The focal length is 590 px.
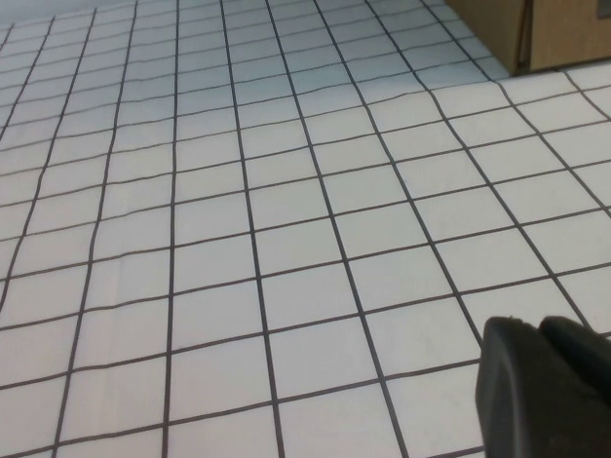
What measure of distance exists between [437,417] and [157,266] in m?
0.178

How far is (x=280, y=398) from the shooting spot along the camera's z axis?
0.855 ft

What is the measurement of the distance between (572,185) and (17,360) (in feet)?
1.023

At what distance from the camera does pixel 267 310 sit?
11.85 inches

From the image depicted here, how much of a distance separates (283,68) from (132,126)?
13.5 centimetres

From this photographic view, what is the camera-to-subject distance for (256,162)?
1.330ft

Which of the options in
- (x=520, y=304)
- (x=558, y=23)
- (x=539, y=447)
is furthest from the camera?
(x=558, y=23)

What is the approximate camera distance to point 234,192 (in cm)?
38.3

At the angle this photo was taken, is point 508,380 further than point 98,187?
No

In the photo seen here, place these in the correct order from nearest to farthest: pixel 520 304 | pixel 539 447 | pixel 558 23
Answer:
1. pixel 539 447
2. pixel 520 304
3. pixel 558 23

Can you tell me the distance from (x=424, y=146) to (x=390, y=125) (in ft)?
0.120

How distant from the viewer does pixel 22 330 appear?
318 millimetres

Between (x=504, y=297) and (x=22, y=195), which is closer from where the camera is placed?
(x=504, y=297)

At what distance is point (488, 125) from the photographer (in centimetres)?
39.5

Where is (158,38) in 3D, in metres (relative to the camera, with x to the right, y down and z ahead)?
(-0.148, -0.192, 0.603)

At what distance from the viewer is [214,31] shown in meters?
0.595

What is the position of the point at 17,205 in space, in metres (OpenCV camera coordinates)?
(-0.198, -0.016, 0.411)

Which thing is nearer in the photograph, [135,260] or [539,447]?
[539,447]

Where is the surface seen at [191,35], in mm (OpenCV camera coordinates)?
(-113, -193, 596)

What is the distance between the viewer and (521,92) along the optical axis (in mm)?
418

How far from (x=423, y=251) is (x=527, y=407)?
23.5 cm

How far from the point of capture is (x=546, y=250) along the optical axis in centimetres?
30.3
